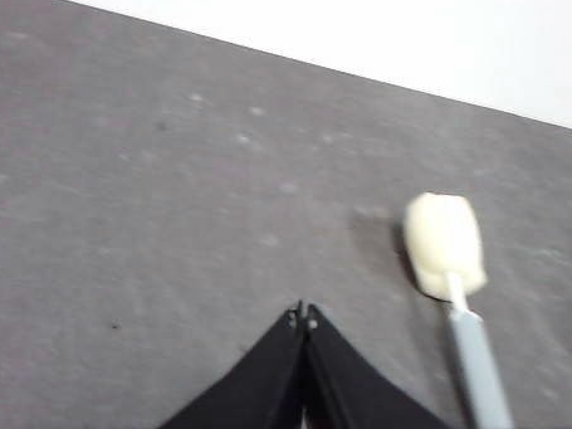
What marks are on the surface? Pale blotches and a few small dark specks
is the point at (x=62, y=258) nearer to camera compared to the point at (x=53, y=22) yes
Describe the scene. A tool with a cream-coloured, rounded head and a grey handle lies on a dark grey surface, towards the right. The dark tips of a gripper reach in from the bottom edge. Behind the surface is a plain white area.
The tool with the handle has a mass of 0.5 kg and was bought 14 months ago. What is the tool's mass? The tool's mass is 0.5 kg.
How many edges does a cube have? Twelve edges
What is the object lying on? It is lying on a flat, dark grey surface.
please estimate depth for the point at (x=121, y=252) 0.372 meters
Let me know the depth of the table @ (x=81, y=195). 0.407 meters
